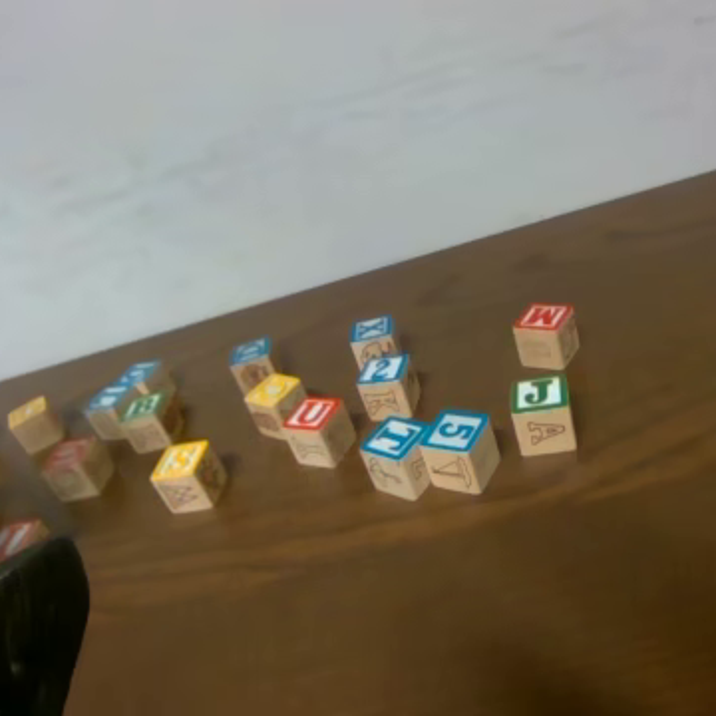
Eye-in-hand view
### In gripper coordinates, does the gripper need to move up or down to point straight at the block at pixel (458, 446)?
down

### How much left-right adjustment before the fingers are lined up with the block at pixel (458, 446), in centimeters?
2.7cm right

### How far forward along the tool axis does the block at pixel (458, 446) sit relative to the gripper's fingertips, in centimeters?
20.7cm

